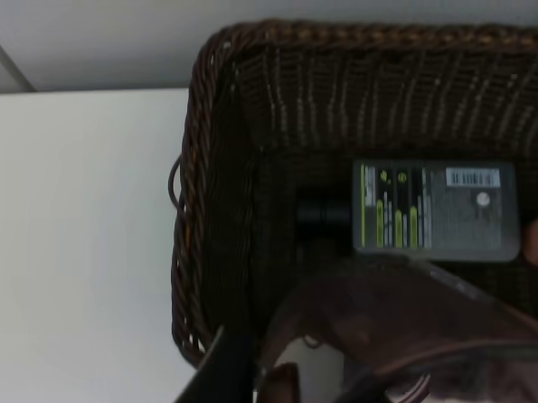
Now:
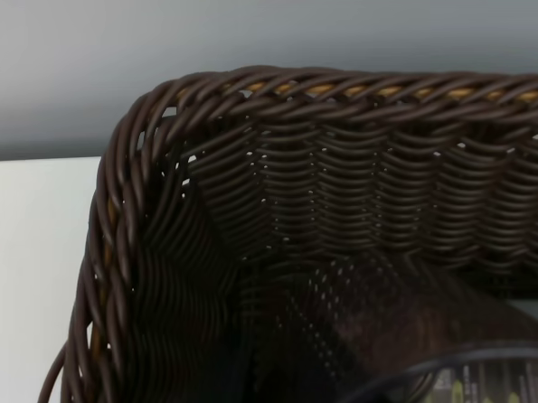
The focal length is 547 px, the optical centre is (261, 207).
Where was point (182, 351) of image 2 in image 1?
[230, 181]
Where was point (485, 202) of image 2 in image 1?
[399, 104]
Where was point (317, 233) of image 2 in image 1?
[304, 130]
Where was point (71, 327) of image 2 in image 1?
[183, 146]
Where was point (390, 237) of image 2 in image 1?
[347, 130]
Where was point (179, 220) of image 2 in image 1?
[228, 108]
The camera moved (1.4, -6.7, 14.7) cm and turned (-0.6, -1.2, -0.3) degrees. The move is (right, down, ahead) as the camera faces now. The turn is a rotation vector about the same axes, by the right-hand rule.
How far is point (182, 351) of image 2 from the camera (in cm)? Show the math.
Same point in image 1: (230, 181)
Lens distortion: small
Without the rotation = (230, 181) rotated by (0.6, 1.2, 0.3) degrees = (242, 175)
Disparity in y = 175 − 351 = -176 px
Pixels from centre = 175 − 207 = -32 px
Depth = (focal length × move down − pixels from centre × move ahead) ÷ disparity = (547 × (-6.7) − (-32) × 14.7) ÷ (-176) = (-3664.9 − (-470.4)) ÷ (-176) = -3194.5 ÷ (-176) = 18.2 cm
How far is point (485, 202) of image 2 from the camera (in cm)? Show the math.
Same point in image 1: (399, 104)
Lens distortion: small
Without the rotation = (399, 104) rotated by (0.6, 1.2, 0.3) degrees = (412, 98)
Disparity in y = 98 − 202 = -104 px
Pixels from centre = 98 − 207 = -109 px
Depth = (focal length × move down − pixels from centre × move ahead) ÷ disparity = (547 × (-6.7) − (-109) × 14.7) ÷ (-104) = (-3664.9 − (-1602.3)) ÷ (-104) = -2062.6 ÷ (-104) = 19.8 cm
